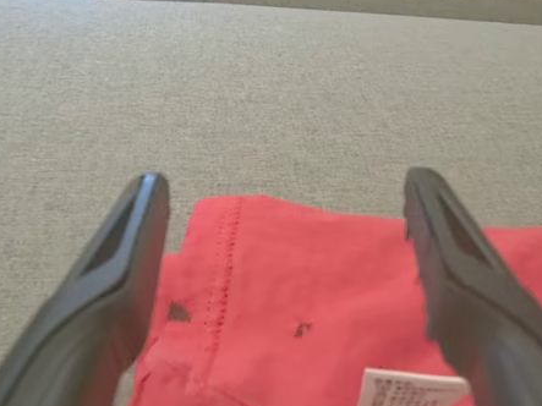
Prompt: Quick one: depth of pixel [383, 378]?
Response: 14.4 centimeters.

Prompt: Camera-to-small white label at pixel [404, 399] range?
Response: 15.4 centimeters.

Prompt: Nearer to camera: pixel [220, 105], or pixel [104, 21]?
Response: Pixel [220, 105].

